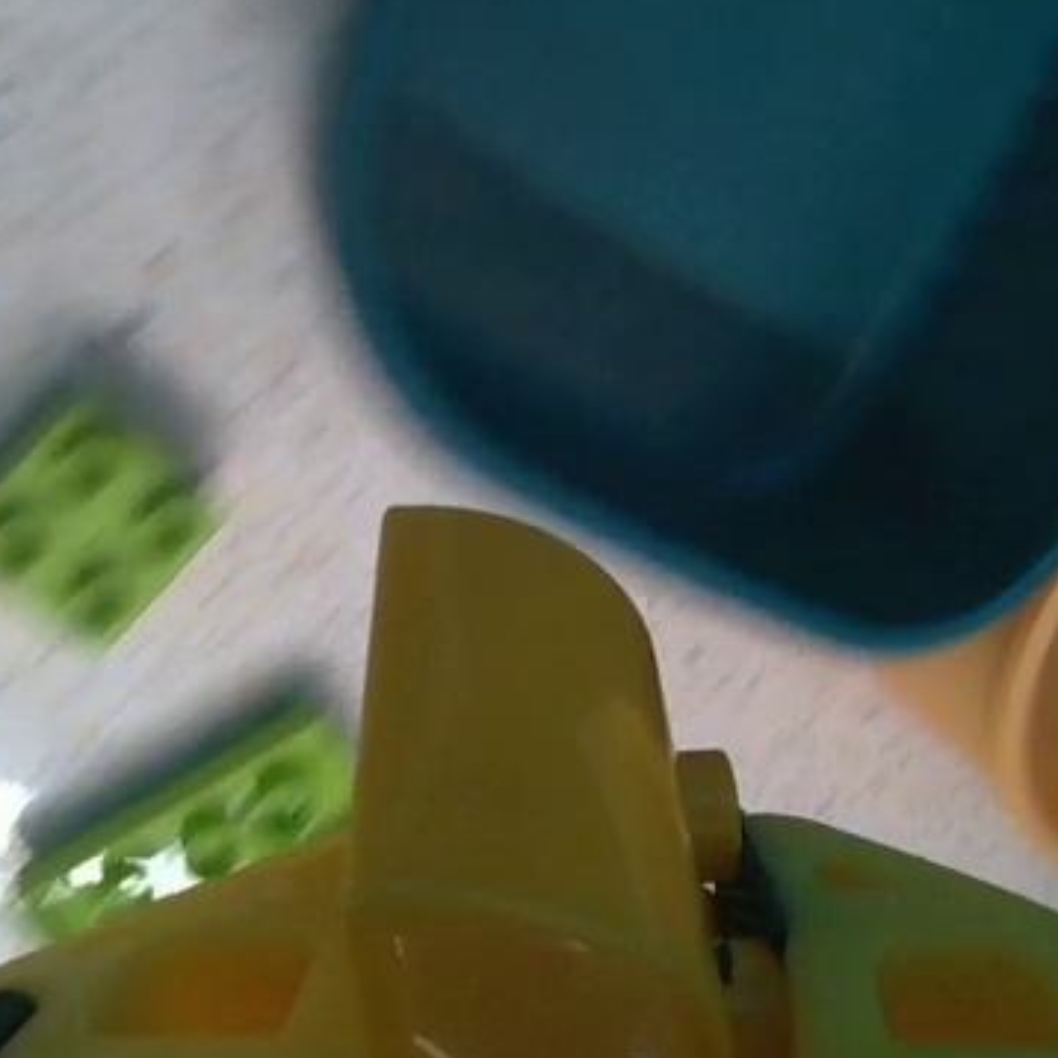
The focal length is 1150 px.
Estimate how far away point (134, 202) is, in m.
0.192
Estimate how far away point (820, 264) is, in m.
0.251
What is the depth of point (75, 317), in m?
0.193
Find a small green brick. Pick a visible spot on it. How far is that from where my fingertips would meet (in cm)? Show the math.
Where the fingertips would meet: pixel (591, 876), depth ≈ 9.3 cm
Small green brick: pixel (93, 515), depth ≈ 18.3 cm
Ahead = object depth − fingertip depth = 18.3 − 9.3 = 9.0 cm
Right of the fingertips ≈ -7.8 cm
Down from the fingertips ≈ -2.4 cm
Distance = √(ahead² + right² + down²) = √(9.0² + (-7.8)² + (-2.4)²) = 12.1 cm
